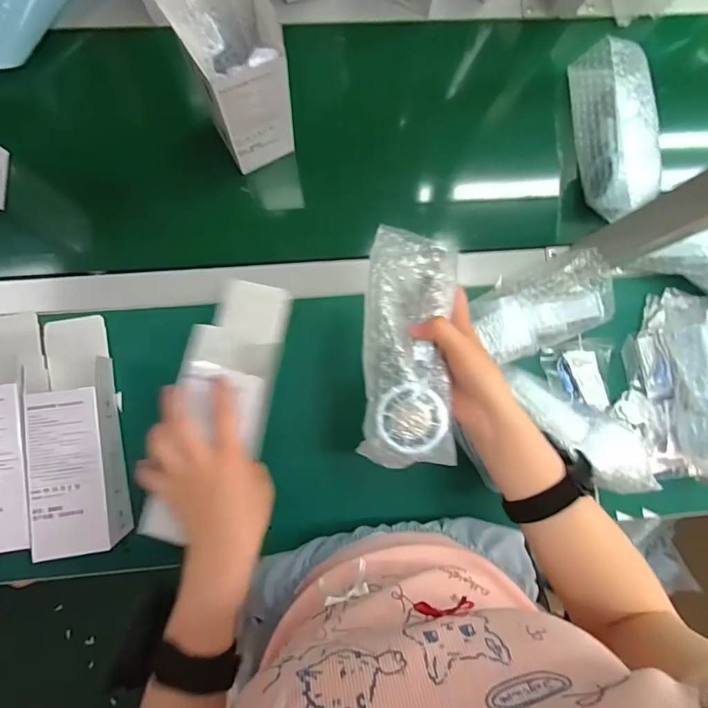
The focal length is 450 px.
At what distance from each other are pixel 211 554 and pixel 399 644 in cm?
17.3

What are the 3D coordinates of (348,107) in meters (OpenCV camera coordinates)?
(-0.010, -0.409, 0.753)

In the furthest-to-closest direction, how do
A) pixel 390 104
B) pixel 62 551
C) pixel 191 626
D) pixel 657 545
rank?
pixel 657 545
pixel 390 104
pixel 62 551
pixel 191 626

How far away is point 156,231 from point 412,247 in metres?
0.54

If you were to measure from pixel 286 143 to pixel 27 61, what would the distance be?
0.33m

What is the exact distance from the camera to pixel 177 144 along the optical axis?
26.80 inches

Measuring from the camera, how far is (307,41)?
65.0 centimetres

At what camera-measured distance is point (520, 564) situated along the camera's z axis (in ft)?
1.50

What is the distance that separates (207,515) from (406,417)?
0.17 metres

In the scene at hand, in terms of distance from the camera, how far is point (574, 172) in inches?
23.57

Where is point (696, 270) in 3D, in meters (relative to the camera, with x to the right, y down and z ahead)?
(0.390, -0.095, 0.518)

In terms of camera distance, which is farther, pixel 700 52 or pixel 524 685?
pixel 700 52

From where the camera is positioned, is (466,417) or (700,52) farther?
(700,52)

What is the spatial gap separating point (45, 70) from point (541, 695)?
78.8cm

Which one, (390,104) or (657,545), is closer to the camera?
(390,104)

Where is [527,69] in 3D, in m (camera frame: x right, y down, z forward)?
(0.270, -0.443, 0.707)

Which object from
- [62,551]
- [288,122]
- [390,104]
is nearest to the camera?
[62,551]

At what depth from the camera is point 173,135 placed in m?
0.67

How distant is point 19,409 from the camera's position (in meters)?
0.45

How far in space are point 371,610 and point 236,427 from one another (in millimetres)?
175

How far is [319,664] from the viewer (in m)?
0.23

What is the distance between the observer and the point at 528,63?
0.70 m

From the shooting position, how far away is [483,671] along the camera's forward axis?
21.3cm
